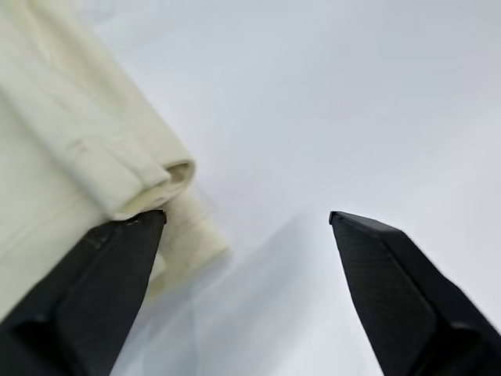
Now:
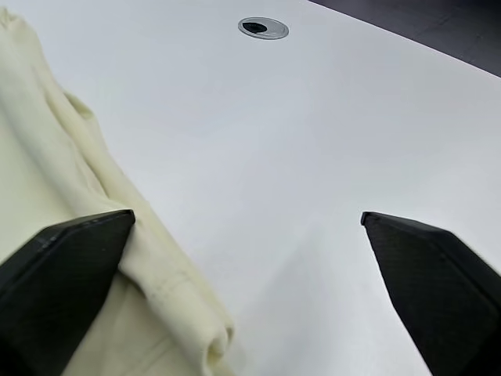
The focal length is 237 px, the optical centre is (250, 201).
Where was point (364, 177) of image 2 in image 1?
[364, 83]
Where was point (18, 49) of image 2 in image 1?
out of view
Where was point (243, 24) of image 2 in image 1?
out of view
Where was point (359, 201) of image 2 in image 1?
[351, 108]
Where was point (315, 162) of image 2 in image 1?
[315, 62]
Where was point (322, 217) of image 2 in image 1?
[308, 120]
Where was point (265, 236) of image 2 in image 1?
[248, 133]
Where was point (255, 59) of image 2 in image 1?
out of view
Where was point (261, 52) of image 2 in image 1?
out of view
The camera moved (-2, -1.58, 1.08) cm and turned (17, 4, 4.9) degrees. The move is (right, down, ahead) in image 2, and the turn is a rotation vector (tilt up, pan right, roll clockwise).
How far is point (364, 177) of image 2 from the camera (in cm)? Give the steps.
In image 1: (364, 83)
Lens distortion: small
Without the rotation = (364, 83) rotated by (-17, -4, -4.9) degrees = (328, 156)
Parallax in x = 328 - 364 = -36 px
Pixels from centre = 328 - 250 = 78 px
Depth = (focal length * move right - pixels from centre * move ahead) / parallax = (237 * (-2) - 78 * 1.08) / (-36) = (-474 - 84.24) / (-36) = -558.24 / (-36) = 15.5 cm
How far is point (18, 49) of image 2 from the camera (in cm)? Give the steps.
In image 1: out of view, so can't triangulate
Depth ≈ 17.5 cm
